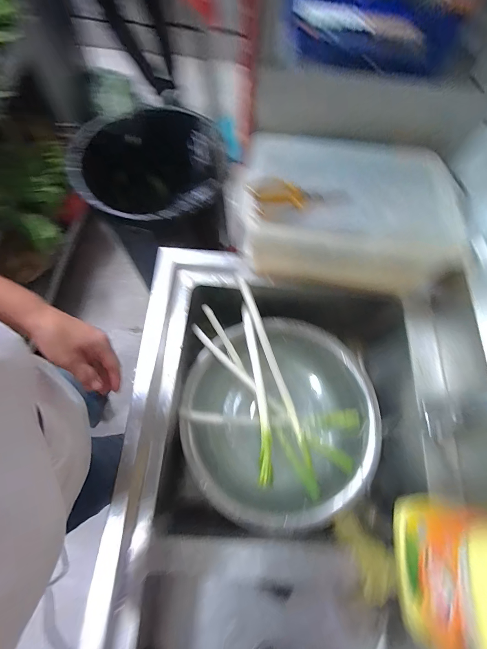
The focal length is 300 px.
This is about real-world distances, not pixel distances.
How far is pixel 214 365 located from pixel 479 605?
2.366 feet

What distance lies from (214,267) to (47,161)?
92.5 centimetres

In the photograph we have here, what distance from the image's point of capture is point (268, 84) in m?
0.666

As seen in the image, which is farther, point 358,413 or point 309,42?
point 358,413

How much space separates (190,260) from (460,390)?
62.8cm

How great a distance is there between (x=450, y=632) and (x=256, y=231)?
0.654 meters

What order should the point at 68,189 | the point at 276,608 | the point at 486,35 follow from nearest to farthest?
the point at 486,35 < the point at 276,608 < the point at 68,189

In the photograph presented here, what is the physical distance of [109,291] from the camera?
61.18 inches

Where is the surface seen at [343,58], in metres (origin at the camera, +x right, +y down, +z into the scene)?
(0.201, -0.532, 0.611)

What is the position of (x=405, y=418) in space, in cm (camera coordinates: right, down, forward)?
(39.2, 23.0, 71.5)

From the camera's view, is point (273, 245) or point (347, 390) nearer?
point (273, 245)

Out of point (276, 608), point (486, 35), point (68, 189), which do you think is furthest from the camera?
point (68, 189)

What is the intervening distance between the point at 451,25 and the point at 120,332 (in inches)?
59.82

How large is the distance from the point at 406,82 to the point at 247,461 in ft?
3.059

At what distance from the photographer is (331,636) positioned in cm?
66.0

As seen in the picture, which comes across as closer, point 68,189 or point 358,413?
point 358,413

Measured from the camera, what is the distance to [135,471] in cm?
54.7

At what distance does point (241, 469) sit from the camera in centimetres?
74.1

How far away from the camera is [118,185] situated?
1.222 metres

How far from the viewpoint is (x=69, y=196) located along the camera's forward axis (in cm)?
119.0

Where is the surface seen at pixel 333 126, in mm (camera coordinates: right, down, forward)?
(226, -494, 757)

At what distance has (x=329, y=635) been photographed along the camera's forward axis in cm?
66.2

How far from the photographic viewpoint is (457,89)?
638 mm
